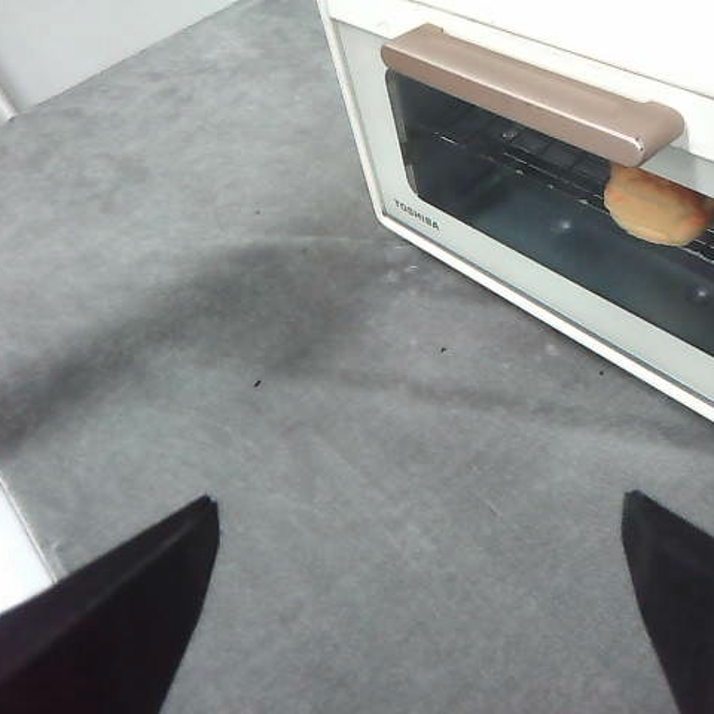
<question>Is the handle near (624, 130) more or less of a hazard to an arm working on the left side of the view than to one on the right?</question>
<answer>Less.</answer>
<question>Which vertical line of a 3x3 composition grid lies farther from the handle: right or left?</question>
<answer>Left.</answer>
